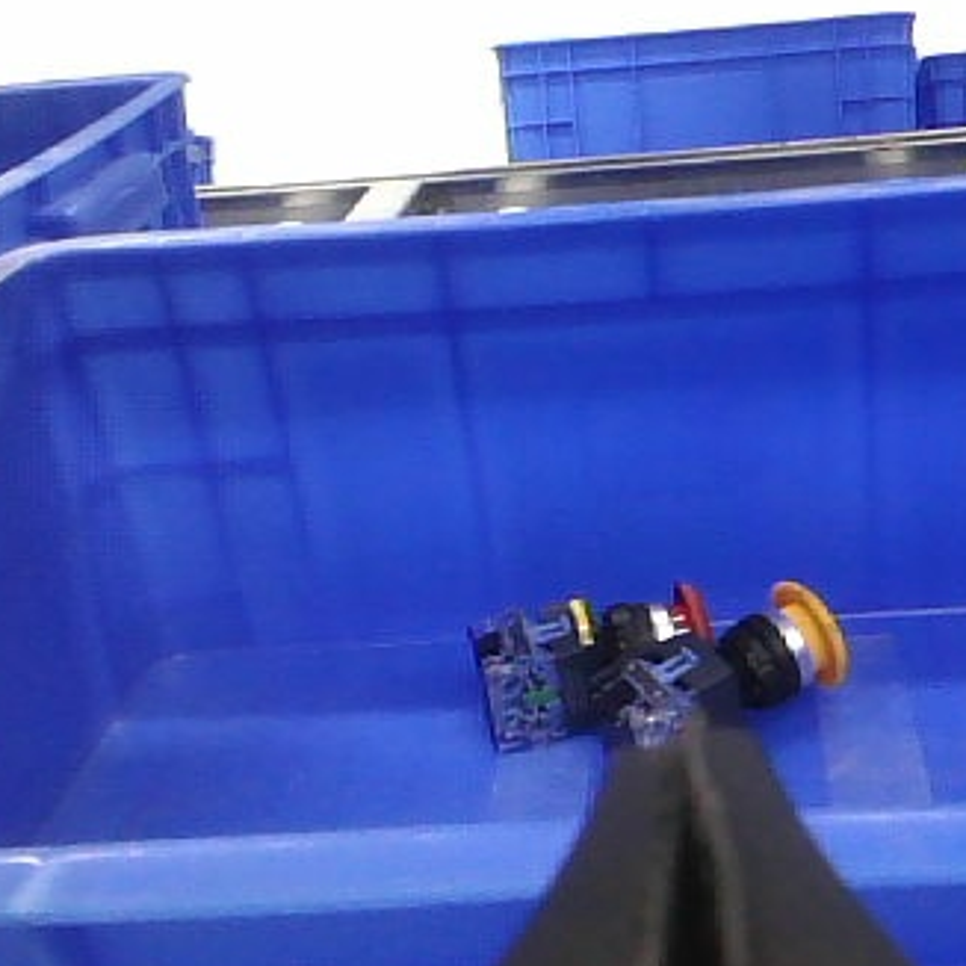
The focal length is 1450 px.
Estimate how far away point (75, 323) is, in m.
0.491
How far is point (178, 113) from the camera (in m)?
0.769
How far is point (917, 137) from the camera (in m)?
1.180
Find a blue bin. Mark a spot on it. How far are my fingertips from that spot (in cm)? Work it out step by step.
Where the fingertips would meet: pixel (696, 849), depth ≈ 11.7 cm
Blue bin: pixel (822, 78), depth ≈ 152.4 cm
Forward = object depth - fingertip depth = 152.4 - 11.7 = 140.7 cm
Right of the fingertips ≈ 16.8 cm
Down from the fingertips ≈ -42.1 cm
Straight-line distance = sqrt(forward^2 + right^2 + down^2) = sqrt(140.7^2 + 16.8^2 + (-42.1)^2) = 147.8 cm
